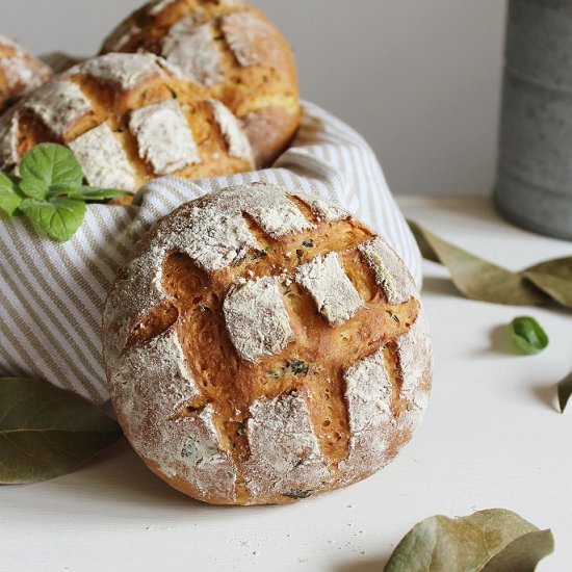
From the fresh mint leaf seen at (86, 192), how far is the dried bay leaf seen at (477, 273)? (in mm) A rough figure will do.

259 millimeters

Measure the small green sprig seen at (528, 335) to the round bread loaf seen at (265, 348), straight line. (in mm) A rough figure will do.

207 millimeters

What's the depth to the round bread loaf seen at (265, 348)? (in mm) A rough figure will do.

570 millimeters

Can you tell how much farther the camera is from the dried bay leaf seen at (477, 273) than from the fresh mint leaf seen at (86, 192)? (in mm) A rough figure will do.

163 millimeters

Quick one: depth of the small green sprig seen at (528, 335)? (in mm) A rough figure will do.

729 millimeters

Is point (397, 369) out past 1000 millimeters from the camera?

Nope

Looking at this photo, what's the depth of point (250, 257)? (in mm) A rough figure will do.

586 millimeters

